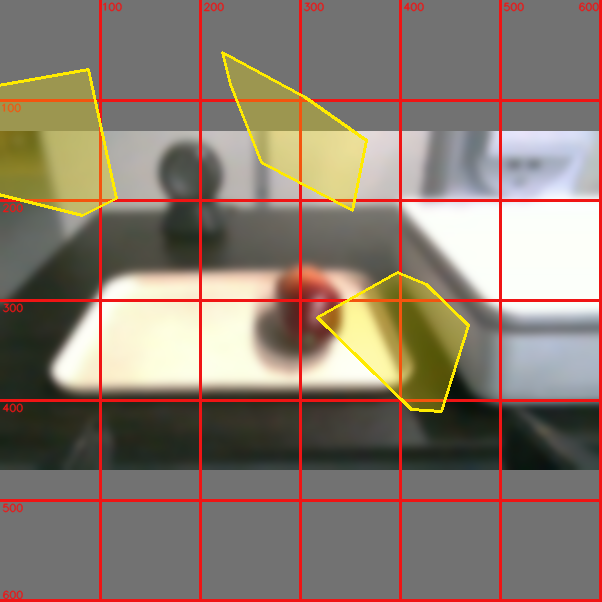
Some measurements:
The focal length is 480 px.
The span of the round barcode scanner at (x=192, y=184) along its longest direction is 5.3 inches.
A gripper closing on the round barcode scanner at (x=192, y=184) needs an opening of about 3.2 inches.
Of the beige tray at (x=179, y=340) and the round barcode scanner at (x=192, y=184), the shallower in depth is the beige tray.
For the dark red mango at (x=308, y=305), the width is 2.2 inches.
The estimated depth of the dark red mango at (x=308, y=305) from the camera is 16.2 inches.
